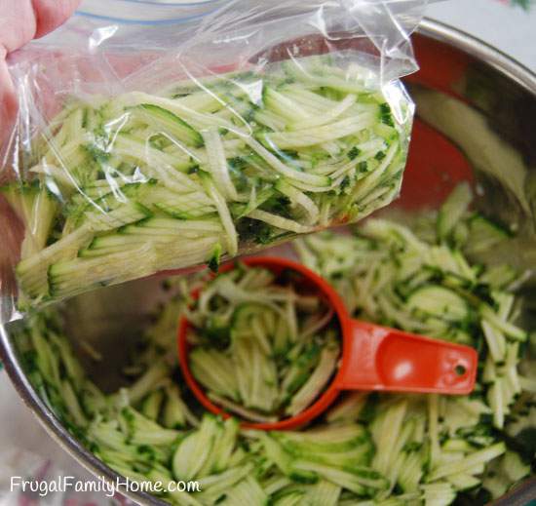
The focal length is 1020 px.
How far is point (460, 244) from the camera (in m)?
0.563
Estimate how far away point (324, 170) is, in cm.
41.0
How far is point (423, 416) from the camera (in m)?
0.520
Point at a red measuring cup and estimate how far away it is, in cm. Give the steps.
Position in the image: (360, 356)
Opposite edges: (178, 335), (474, 368)
Size in pixels = sqrt((474 - 178)**2 + (368 - 335)**2) = 298 px
Physical size ~ 15.0 cm
Depth = focal length * physical size / size in pixels = 1020 * 15.0 / 298 = 51.3 cm
